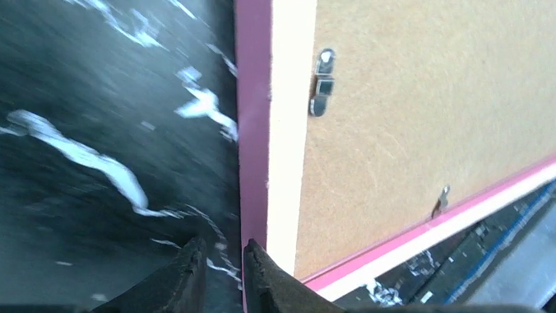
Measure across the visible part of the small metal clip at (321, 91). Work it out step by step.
Actual size ≈ 2.5 cm
Edge pixels: (318, 116), (329, 48)
Size in the image = sqrt((329 - 318)^2 + (116 - 48)^2) = 69 px
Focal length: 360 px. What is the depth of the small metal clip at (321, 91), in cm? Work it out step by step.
Depth = focal length * actual size / size in the image = 360 * 2.5 / 69 = 13.0 cm
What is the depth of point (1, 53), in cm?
8.6
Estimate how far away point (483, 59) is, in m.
0.182
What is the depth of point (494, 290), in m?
0.445
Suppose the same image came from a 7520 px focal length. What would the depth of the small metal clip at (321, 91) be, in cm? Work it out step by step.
Depth = focal length * actual size / size in the image = 7520 * 2.5 / 69 = 272.5 cm
